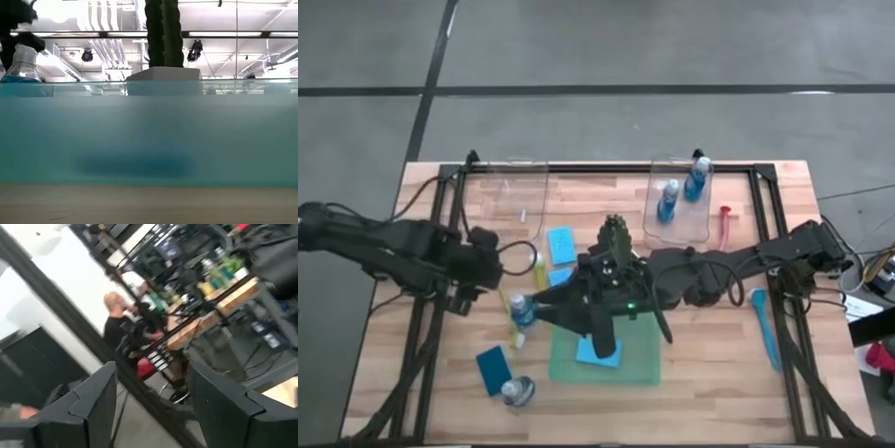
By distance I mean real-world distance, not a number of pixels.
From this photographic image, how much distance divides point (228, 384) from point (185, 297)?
6.394 feet

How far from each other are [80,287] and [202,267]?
8.503 feet

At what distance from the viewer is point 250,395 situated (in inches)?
2.84

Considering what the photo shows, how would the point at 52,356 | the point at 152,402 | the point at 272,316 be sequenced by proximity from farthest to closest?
1. the point at 52,356
2. the point at 272,316
3. the point at 152,402

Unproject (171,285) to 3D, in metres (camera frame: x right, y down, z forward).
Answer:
(0.215, -0.488, 2.175)

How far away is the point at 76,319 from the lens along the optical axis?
450 mm

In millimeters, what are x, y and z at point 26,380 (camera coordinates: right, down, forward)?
(-1457, 533, 2557)

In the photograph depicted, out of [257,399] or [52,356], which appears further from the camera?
[52,356]

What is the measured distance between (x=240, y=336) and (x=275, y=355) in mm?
554

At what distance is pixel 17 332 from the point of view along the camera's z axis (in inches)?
150.56

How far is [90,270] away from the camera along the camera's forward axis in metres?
3.738

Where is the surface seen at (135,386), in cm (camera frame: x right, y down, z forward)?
(-2.9, 11.1, 49.3)

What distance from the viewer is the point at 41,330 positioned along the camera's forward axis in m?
3.340

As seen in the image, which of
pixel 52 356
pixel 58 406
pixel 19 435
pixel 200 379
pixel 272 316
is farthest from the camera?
pixel 52 356

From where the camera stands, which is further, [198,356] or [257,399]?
[198,356]

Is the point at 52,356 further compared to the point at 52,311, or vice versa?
the point at 52,356

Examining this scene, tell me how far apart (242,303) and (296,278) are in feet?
3.962

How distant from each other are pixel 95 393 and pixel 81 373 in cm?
359.6

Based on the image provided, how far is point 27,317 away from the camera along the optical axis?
3.568m

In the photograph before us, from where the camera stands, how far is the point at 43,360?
9.719ft

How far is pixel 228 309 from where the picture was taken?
4.682 feet

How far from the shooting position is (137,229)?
4883 millimetres

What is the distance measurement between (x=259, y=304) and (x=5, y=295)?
371.9 cm
